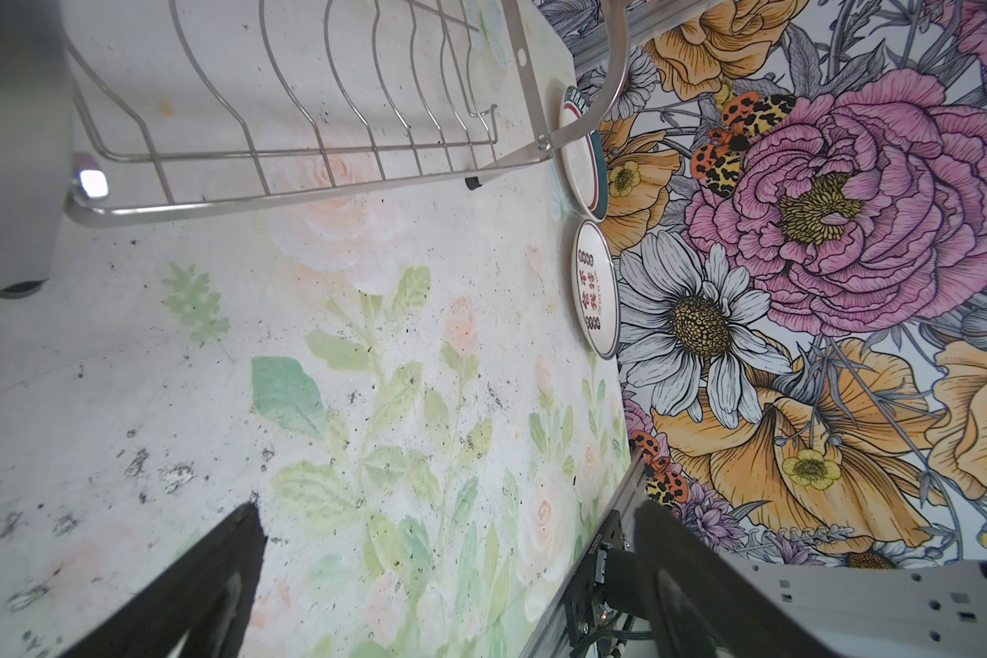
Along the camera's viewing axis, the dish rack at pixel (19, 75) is 50 millimeters out.
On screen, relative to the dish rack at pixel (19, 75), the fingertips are lower.
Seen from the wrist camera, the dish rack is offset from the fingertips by 57 millimeters left.
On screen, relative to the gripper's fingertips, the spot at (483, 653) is lower.
